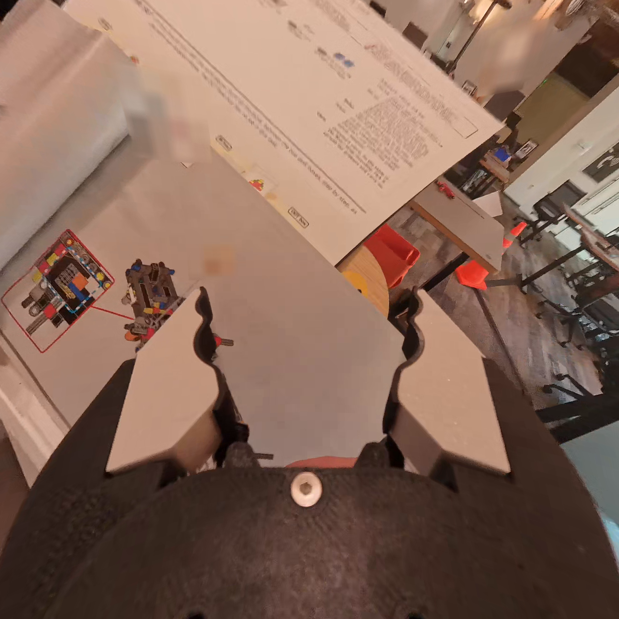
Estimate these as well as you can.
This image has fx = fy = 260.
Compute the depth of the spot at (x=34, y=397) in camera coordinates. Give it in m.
0.165 metres
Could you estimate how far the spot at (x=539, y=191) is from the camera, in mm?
4908 millimetres
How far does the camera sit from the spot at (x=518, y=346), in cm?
245.0 centimetres
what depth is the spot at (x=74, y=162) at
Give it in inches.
6.3 inches
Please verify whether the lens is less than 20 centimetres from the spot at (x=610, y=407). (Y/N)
N
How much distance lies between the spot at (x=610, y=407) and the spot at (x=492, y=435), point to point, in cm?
37.8 centimetres
